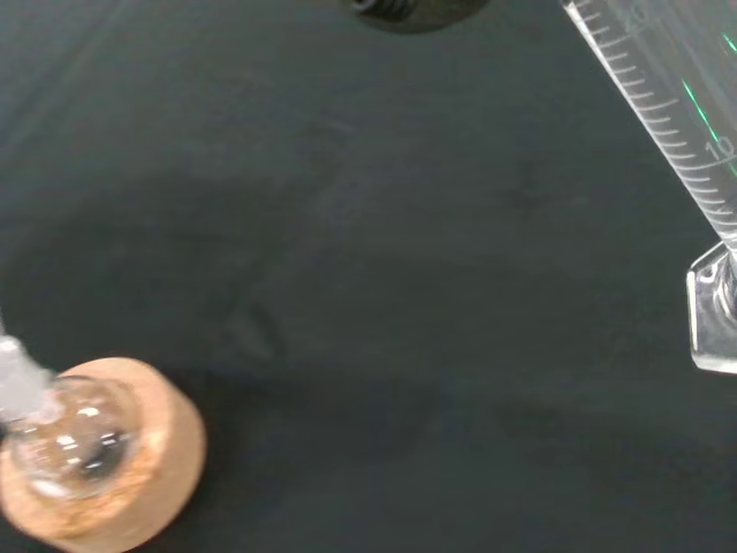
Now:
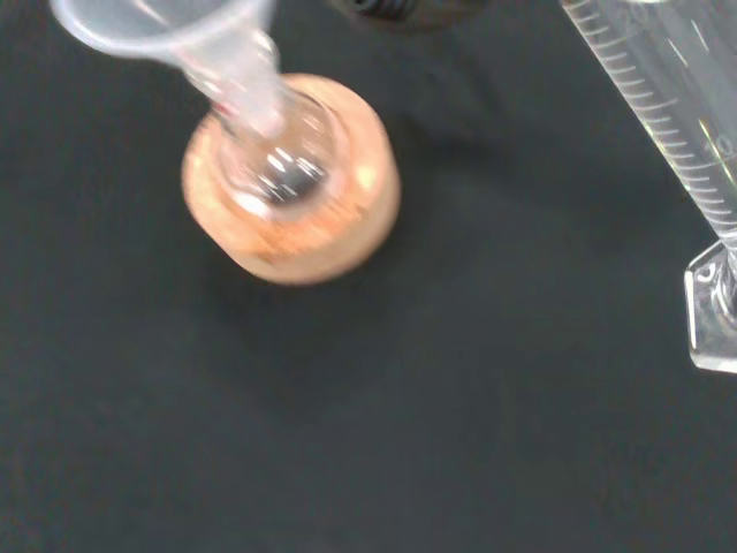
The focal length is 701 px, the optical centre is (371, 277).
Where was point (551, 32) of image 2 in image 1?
[325, 277]
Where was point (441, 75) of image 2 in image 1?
[239, 329]
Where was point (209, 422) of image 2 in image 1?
out of view
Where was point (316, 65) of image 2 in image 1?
[132, 341]
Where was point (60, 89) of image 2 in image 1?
out of view
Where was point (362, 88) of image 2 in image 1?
[172, 353]
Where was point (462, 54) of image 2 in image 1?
[255, 308]
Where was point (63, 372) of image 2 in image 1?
out of view
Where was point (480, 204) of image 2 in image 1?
[278, 439]
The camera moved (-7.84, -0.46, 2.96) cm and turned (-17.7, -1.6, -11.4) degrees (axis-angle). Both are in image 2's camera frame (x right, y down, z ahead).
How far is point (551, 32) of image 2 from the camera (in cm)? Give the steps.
Match in image 1: (325, 277)
Lens distortion: small
Without the rotation = (325, 277) rotated by (17.7, 1.6, 11.4) degrees = (366, 47)
Parallax in x = 366 - 551 = -185 px
Pixels from centre = 366 - 371 = -5 px
Depth = (focal length * move right - pixels from centre * move ahead) / parallax = (701 * (-7.84) - (-5) * 2.96) / (-185) = (-5495.84 - (-14.8)) / (-185) = -5481.04 / (-185) = 29.6 cm
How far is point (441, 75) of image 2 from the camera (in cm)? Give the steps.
Match in image 1: (239, 329)
Lens distortion: small
Without the rotation = (239, 329) rotated by (17.7, 1.6, 11.4) degrees = (270, 85)
Parallax in x = 270 - 441 = -171 px
Pixels from centre = 270 - 371 = -101 px
Depth = (focal length * move right - pixels from centre * move ahead) / parallax = (701 * (-7.84) - (-101) * 2.96) / (-171) = (-5495.84 - (-298.96)) / (-171) = -5196.88 / (-171) = 30.4 cm
